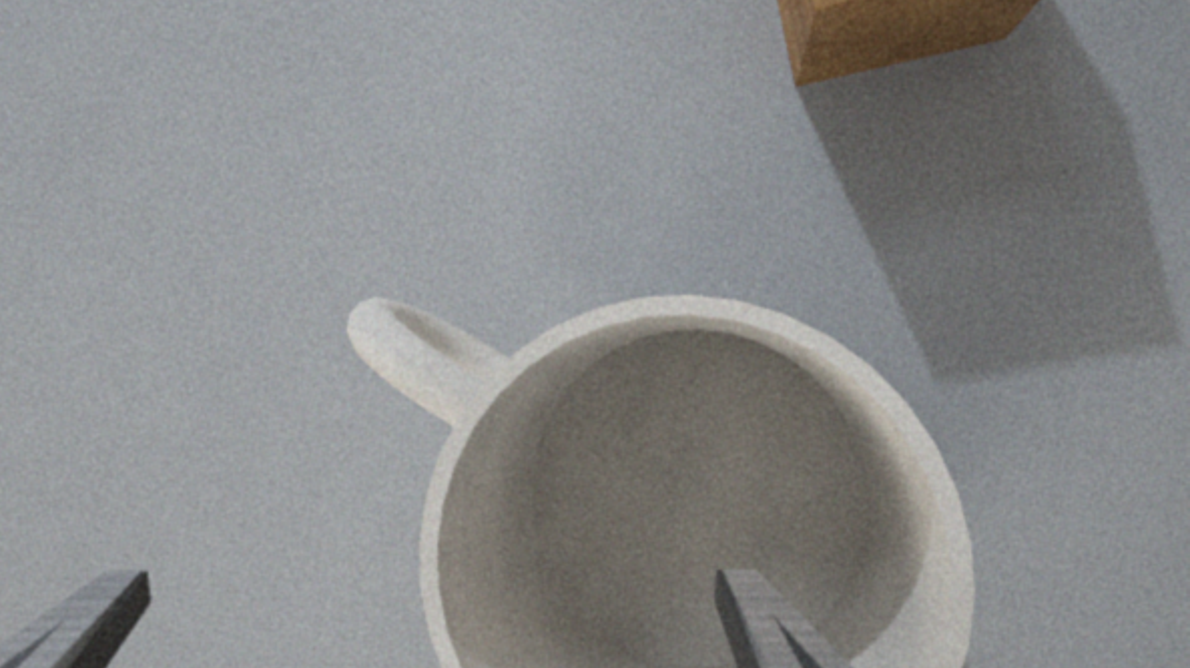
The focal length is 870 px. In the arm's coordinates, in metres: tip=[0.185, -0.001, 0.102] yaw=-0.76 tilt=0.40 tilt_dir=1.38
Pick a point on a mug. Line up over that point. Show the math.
Mug: pixel (643, 524)
Spot straight below the gripper: (583, 467)
Offset right in the picture ~ 0.015 m
Offset up in the picture ~ -0.012 m
Picture right, in the arm's axes = (cos(yaw), sin(yaw)) = (cos(-0.76), sin(-0.76)) = (0.725, -0.689)
Picture up, in the arm's axes = (-sin(yaw), cos(yaw)) = (0.689, 0.725)
Move = offset right * picture right + offset up * picture up = 0.015 * (0.725, -0.689) + (-0.012) * (0.689, 0.725) = (0.003, -0.019) m
Target = tip + move = (0.185, -0.001) + (0.003, -0.019) = (0.188, -0.020) m
Distance to move = sqrt(0.003**2 + (-0.019)**2) = 0.019 m
Lined up before moving (within 0.02 m)? 0.019 < 0.02, so yes
